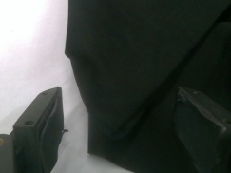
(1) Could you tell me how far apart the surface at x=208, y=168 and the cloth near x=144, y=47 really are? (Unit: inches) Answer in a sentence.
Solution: In the real scene, the surface at x=208, y=168 and the cloth near x=144, y=47 are separated by 3.6 inches, point to point.
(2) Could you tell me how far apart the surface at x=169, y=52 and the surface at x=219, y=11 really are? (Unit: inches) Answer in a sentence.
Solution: In the real scene, the surface at x=169, y=52 and the surface at x=219, y=11 are separated by 2.7 inches, point to point.
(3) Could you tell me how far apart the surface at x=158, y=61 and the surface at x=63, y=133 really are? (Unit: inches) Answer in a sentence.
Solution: In the real scene, the surface at x=158, y=61 and the surface at x=63, y=133 are separated by 3.0 inches, point to point.
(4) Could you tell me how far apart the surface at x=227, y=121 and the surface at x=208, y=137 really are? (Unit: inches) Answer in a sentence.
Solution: In the real scene, the surface at x=227, y=121 and the surface at x=208, y=137 are separated by 0.3 inches, point to point.
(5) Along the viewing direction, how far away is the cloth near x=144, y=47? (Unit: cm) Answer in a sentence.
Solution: The camera sees the cloth near x=144, y=47 at a depth of 14.5 centimetres.
